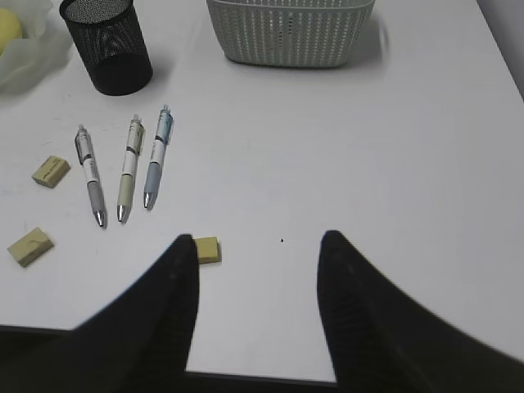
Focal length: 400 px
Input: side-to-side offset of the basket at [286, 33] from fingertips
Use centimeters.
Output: Should be 4.0 centimeters to the right.
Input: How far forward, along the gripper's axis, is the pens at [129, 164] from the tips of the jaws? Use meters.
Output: 0.305 meters.
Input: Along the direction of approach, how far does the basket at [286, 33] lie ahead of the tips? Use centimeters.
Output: That'd be 40.8 centimeters.
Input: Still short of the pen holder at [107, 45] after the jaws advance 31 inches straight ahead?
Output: nope
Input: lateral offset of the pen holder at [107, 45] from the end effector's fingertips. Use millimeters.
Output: It comes to 164 millimeters to the left.
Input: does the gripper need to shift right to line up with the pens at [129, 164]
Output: nope
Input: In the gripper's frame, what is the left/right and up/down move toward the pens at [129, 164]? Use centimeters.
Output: Shift 13.4 centimeters to the left and 8.9 centimeters down.
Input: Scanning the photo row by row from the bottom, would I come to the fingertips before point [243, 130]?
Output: Yep.
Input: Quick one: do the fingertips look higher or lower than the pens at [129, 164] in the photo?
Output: The fingertips are lower in the photo.
